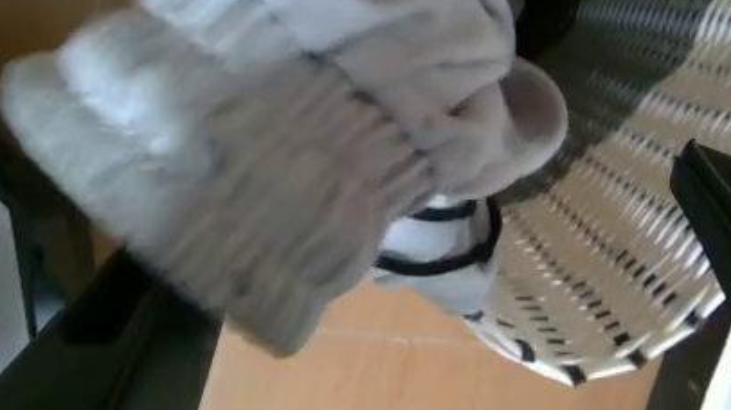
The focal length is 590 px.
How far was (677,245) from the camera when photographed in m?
0.307

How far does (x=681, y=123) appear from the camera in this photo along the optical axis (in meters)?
0.356

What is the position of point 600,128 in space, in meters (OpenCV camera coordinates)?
(0.176, -0.057, 0.419)

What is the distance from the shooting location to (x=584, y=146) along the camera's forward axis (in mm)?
419

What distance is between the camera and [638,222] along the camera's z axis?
0.344 meters

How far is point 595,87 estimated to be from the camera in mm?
450

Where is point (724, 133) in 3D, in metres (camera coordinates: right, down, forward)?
(0.212, -0.042, 0.323)

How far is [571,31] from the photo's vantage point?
0.512m

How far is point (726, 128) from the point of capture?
0.324 m

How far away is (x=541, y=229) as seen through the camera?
0.400 metres

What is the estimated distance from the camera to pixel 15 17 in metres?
0.548
